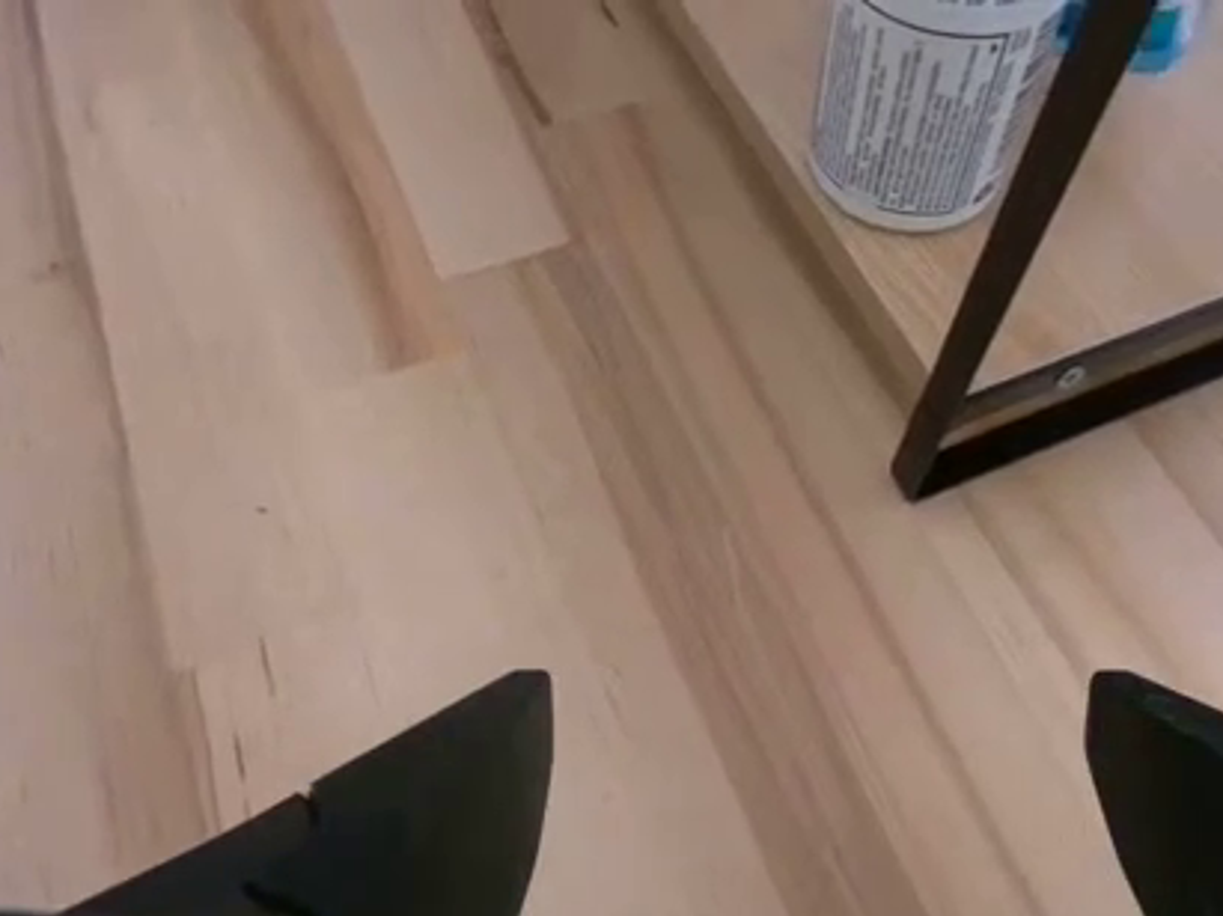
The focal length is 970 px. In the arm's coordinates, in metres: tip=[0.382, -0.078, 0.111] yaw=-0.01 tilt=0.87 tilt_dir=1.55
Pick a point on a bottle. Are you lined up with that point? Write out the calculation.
Bottle: at (935, 63)
Spot straight below the gripper: (778, 888)
Error right in the image ≈ 0.030 m
Error up in the image ≈ 0.147 m
Image right, in the arm's axes = (cos(yaw), sin(yaw)) = (cos(-0.01), sin(-0.01)) = (1.000, -0.010)
Image up, in the arm's axes = (-sin(yaw), cos(yaw)) = (0.010, 1.000)
Move = error right × image right + error up × image up = 0.030 × (1.000, -0.010) + 0.147 × (0.010, 1.000) = (0.031, 0.147) m
Goal = tip + move = (0.382, -0.078) + (0.031, 0.147) = (0.413, 0.069) m
Distance to move = √(0.031² + 0.147²) = 0.150 m
Lined up (within 0.02 m)? 0.150 ≥ 0.02, so no
